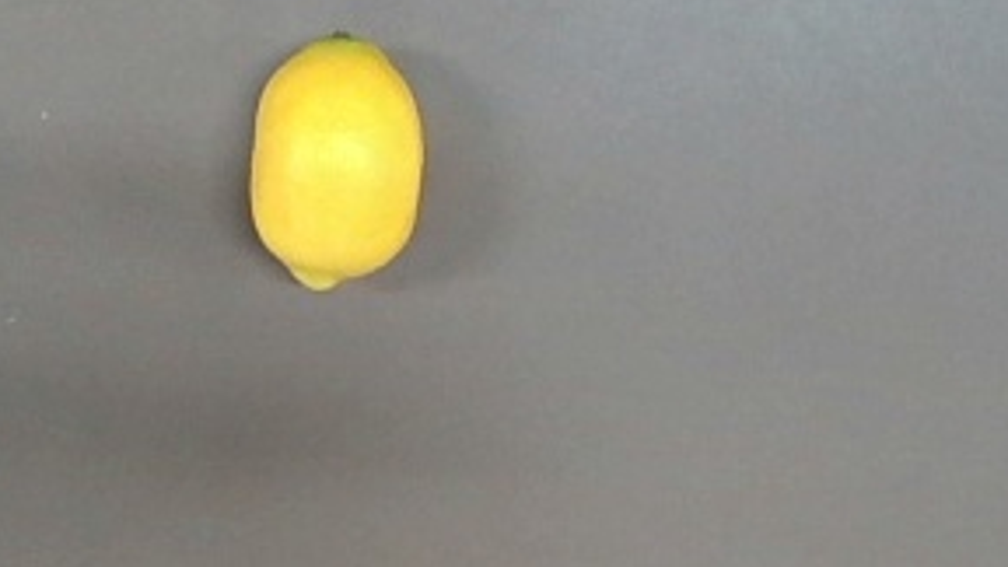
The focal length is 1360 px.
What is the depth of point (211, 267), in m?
0.531
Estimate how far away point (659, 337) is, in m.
0.533
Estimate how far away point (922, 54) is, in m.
0.508
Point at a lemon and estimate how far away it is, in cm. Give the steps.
Location: (337, 162)
Edges: (337, 36), (337, 281)
Size in the image = 281 - 36 = 245 px
Physical size ≈ 8.6 cm
Distance from the camera = focal length × physical size / size in the image = 1360 × 8.6 / 245 = 47.7 cm
